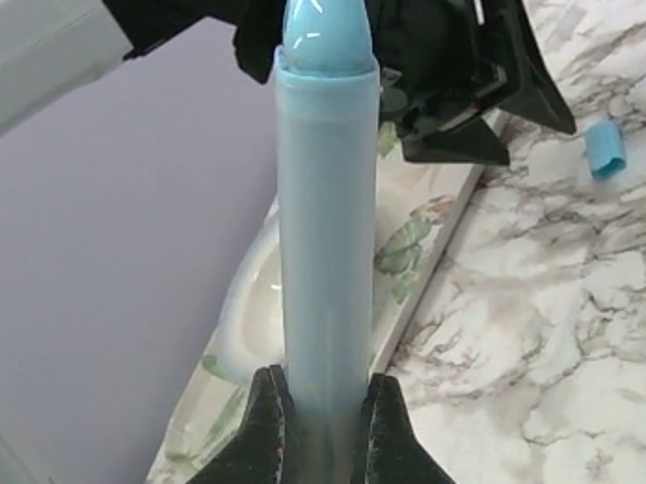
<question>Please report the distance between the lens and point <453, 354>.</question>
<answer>Around 51 cm</answer>
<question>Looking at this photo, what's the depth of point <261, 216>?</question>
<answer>Around 95 cm</answer>
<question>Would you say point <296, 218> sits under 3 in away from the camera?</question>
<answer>Nope</answer>
